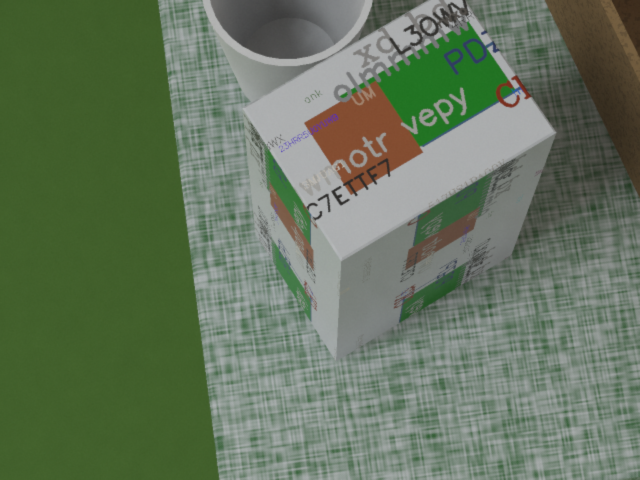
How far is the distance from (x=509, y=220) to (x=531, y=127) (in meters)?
0.10

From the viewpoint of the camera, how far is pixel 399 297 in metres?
0.79

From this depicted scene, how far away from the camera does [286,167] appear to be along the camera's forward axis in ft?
2.24

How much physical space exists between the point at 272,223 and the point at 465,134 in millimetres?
121

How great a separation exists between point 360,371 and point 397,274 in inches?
3.79

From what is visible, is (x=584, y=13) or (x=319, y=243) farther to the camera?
(x=584, y=13)

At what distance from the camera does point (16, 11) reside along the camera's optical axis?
6.150 ft

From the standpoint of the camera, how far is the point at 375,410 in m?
0.83

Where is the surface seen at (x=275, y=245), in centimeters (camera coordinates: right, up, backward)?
(-1.9, -0.2, -80.6)

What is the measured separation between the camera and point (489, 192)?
2.331 feet

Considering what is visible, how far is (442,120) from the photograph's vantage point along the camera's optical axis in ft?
2.25

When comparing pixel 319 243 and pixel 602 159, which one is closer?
pixel 319 243

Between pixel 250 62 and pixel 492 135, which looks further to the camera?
pixel 250 62

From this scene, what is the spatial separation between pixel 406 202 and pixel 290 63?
0.12m

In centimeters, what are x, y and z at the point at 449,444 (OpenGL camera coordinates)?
(5.5, -8.7, -82.2)

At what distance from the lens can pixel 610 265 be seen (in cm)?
84.4

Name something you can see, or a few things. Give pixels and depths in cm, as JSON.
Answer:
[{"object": "cup", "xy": [282, 36], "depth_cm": 86.8}]

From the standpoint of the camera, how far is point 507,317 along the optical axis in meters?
0.84
